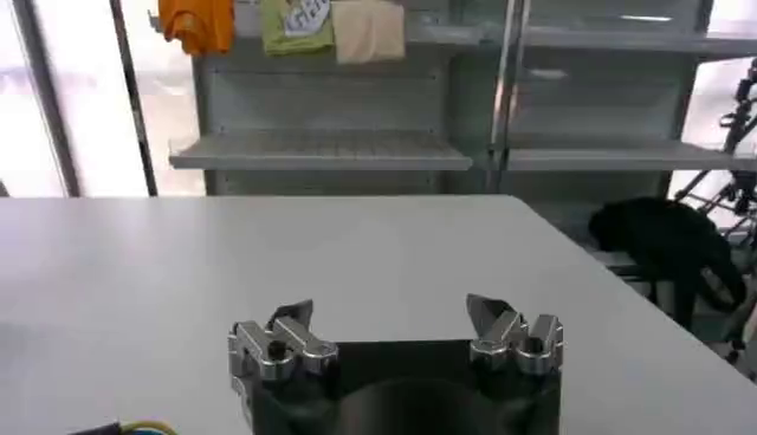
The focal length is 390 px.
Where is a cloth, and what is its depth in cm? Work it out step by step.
Pixel: (369, 20)
Opposite edges: (335, 32), (404, 30)
Apparent size = √((404 − 335)² + (32 − 30)²) = 69 px
Actual size ≈ 18.6 cm
Depth = focal length × actual size / apparent size = 390 × 18.6 / 69 = 105.1 cm
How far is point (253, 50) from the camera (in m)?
1.382
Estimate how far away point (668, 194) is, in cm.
175.4
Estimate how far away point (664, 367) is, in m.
0.306
